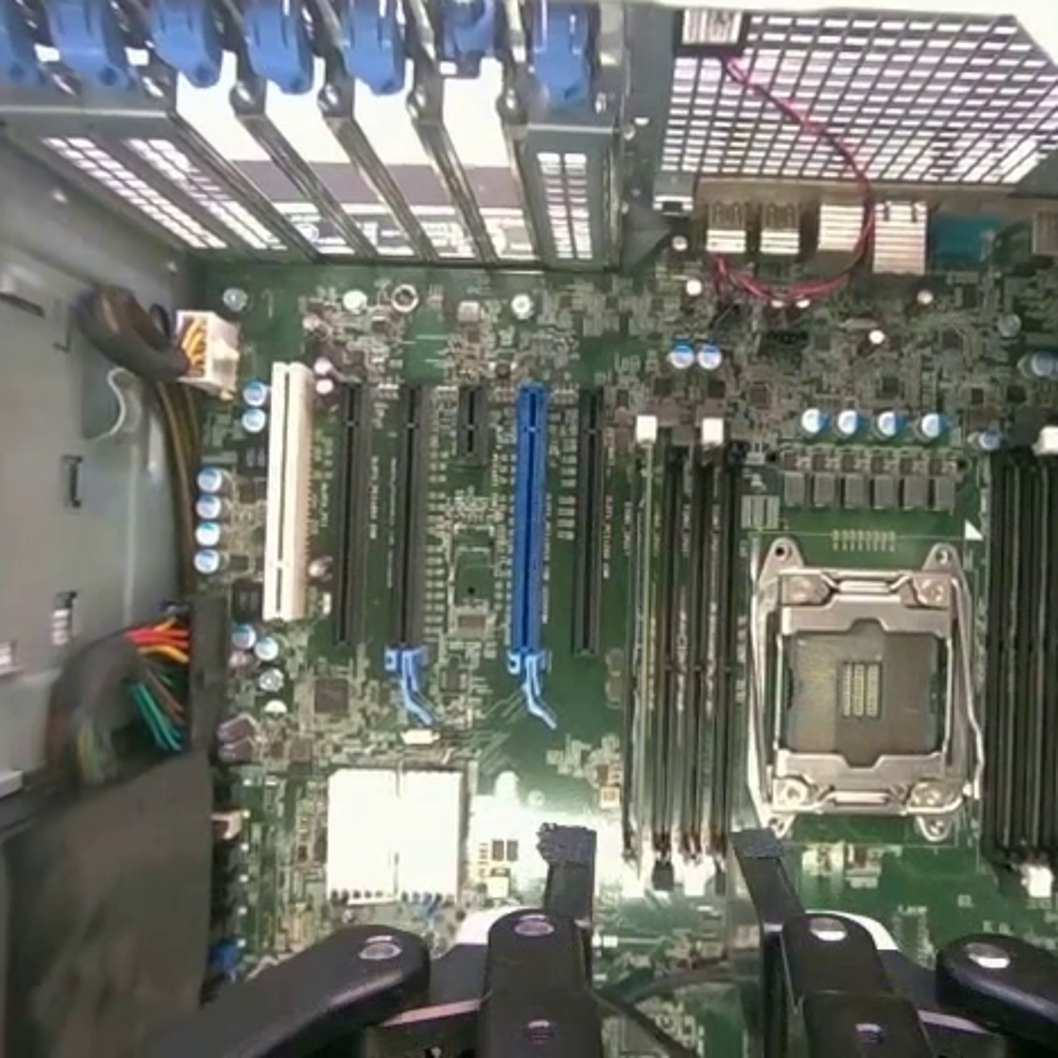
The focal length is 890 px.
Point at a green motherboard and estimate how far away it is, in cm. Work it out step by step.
Pixel: (475, 683)
Edge pixels: (662, 260), (671, 965)
Size in pixels = sqrt((671 - 662)^2 + (965 - 260)^2) = 705 px
Real size: about 24.5 cm
Depth = focal length * real size / size in pixels = 890 * 24.5 / 705 = 30.9 cm
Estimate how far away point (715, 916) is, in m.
0.307
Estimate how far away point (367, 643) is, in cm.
30.8
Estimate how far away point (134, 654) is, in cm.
25.9
